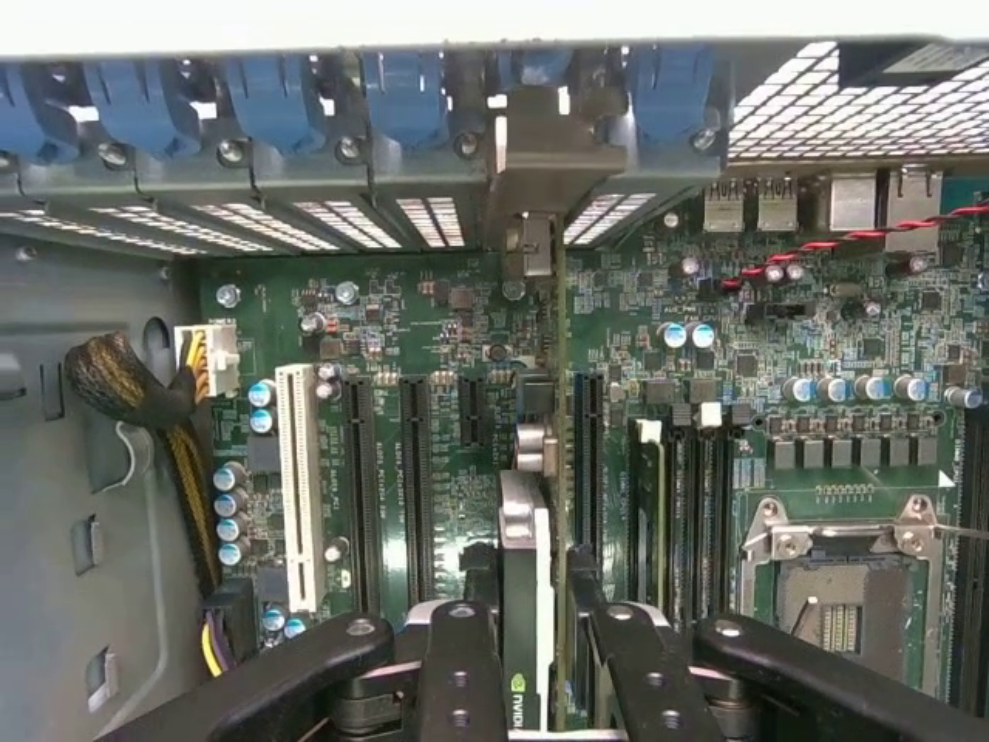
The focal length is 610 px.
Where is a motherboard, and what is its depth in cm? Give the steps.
Pixel: (764, 433)
Edges: (222, 400), (963, 456)
Apparent span = sqrt((963 - 222)^2 + (456 - 400)^2) = 743 px
Physical span ≈ 27.1 cm
Depth = focal length * physical span / apparent span = 610 * 27.1 / 743 = 22.2 cm
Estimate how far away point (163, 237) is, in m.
0.16
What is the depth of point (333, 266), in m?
0.21
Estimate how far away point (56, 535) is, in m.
0.15
